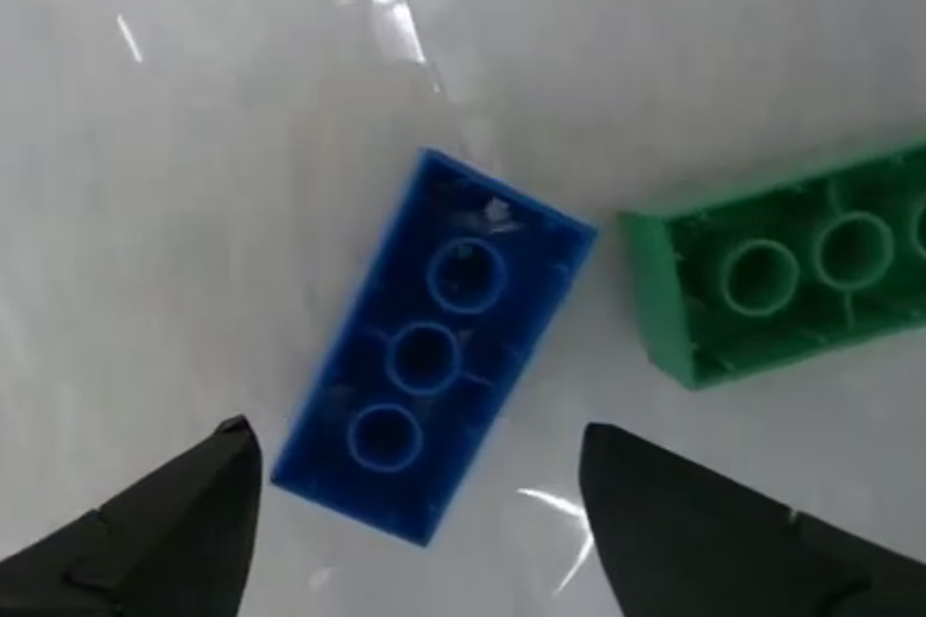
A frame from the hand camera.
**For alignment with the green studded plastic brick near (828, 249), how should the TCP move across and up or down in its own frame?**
Aligning the claw with the green studded plastic brick near (828, 249) in gripper coordinates takes 6.9 cm to the right and 2.8 cm up.

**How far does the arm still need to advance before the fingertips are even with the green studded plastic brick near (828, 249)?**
Along the tool axis, the green studded plastic brick near (828, 249) sits beyond the tool tip by 1.8 cm.

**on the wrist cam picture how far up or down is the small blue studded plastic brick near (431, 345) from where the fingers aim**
In the tool frame, the up-or-down offset from the tool line to the small blue studded plastic brick near (431, 345) is 1.2 cm up.

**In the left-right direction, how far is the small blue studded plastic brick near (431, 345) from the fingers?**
Compared with the fingertips, the small blue studded plastic brick near (431, 345) sits off to the side by 0.2 cm to the right.

